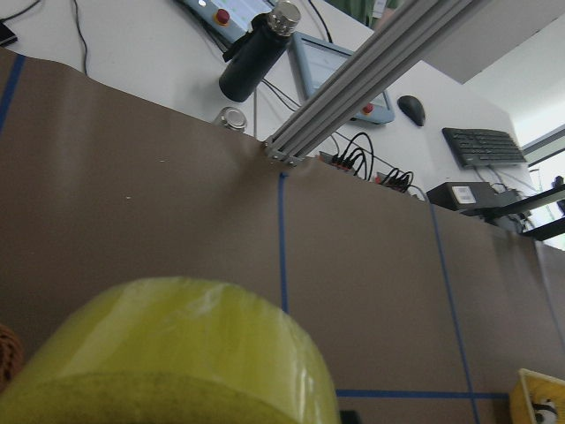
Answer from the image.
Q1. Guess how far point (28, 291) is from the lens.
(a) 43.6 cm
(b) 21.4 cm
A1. (a)

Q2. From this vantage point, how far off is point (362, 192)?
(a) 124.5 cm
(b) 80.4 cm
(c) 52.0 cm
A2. (b)

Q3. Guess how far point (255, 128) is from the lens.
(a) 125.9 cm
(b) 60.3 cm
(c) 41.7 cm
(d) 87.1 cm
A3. (d)

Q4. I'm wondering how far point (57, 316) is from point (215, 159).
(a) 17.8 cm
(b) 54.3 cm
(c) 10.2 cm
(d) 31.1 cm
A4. (d)

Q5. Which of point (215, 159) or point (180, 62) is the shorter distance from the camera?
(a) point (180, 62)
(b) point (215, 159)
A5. (b)

